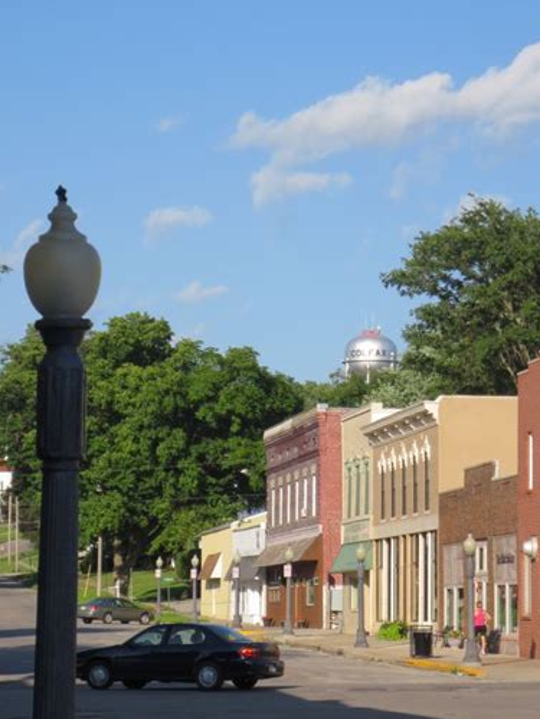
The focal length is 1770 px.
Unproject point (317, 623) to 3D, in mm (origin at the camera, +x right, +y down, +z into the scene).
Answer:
(2011, 11154, 74937)

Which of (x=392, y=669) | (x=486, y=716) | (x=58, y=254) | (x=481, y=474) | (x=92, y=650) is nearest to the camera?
(x=58, y=254)

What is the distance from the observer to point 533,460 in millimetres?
51622

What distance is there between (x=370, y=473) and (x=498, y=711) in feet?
143

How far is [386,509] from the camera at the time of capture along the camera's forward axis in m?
67.9

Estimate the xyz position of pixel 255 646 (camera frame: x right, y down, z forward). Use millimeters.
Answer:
(-291, 5786, 35750)

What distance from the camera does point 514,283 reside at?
7918 centimetres

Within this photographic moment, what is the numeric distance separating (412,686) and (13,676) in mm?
11013

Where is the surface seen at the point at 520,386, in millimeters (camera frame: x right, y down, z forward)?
(7470, 816, 52778)

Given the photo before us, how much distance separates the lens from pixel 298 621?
255 feet

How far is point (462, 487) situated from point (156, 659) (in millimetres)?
25112

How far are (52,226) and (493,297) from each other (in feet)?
233

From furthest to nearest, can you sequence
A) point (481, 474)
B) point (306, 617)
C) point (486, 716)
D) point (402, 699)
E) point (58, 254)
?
point (306, 617) → point (481, 474) → point (402, 699) → point (486, 716) → point (58, 254)

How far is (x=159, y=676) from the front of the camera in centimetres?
3588

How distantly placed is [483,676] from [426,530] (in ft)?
71.2

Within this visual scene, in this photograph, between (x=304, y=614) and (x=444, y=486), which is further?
(x=304, y=614)

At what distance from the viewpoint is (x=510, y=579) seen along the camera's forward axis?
53997 millimetres

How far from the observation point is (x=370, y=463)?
231 feet

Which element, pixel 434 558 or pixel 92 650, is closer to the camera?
pixel 92 650

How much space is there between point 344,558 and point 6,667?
28097 mm

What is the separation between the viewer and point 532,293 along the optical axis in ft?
260

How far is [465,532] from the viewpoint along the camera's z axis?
5775 cm

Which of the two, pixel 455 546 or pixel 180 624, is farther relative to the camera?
pixel 455 546
